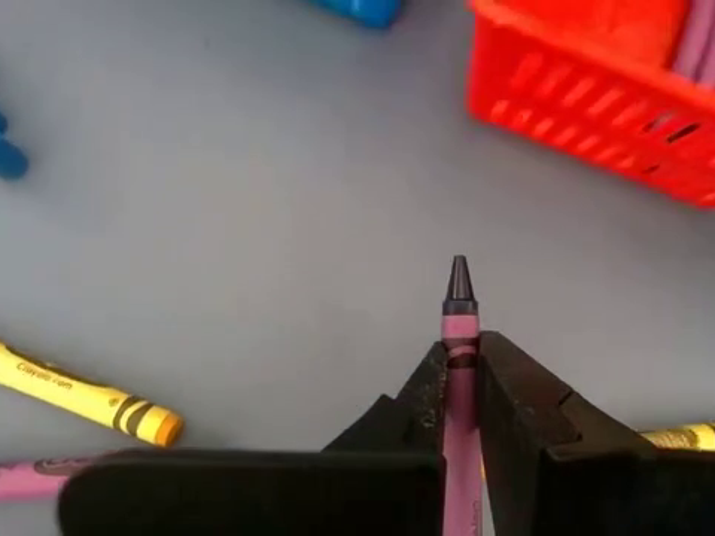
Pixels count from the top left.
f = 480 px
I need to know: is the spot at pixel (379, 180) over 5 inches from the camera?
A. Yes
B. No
A.
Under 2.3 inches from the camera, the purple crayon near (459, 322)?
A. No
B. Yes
A.
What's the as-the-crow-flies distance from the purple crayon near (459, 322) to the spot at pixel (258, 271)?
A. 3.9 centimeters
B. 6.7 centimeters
B.
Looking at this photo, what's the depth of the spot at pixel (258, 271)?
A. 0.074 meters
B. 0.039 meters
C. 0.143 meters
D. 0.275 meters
C.
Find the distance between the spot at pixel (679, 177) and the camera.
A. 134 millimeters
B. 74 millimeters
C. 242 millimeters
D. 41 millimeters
A.
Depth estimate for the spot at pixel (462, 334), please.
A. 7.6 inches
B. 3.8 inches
B.
